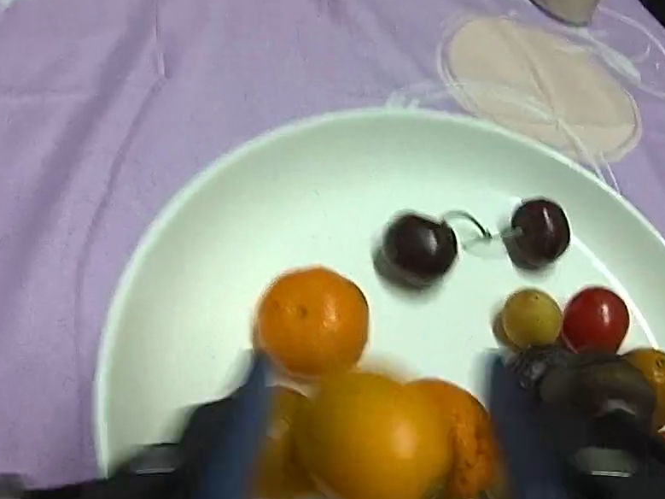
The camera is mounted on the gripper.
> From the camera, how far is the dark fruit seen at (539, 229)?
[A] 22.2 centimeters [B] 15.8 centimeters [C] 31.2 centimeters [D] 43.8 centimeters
A
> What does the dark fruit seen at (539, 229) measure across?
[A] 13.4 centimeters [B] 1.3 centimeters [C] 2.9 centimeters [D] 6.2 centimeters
C
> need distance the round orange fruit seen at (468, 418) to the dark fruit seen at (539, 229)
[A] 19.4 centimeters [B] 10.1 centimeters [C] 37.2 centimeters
B
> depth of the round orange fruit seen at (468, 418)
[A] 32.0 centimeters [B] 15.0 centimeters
B
